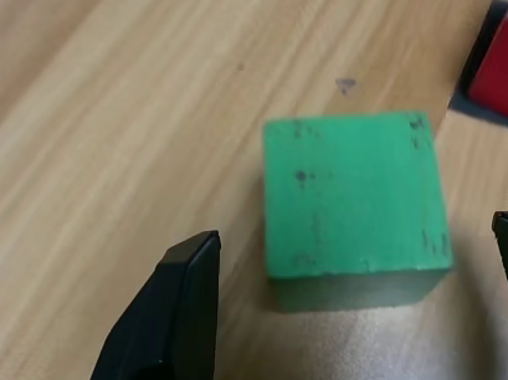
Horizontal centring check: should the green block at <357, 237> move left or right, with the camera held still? left
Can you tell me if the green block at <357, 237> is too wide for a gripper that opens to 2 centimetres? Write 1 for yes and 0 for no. 1
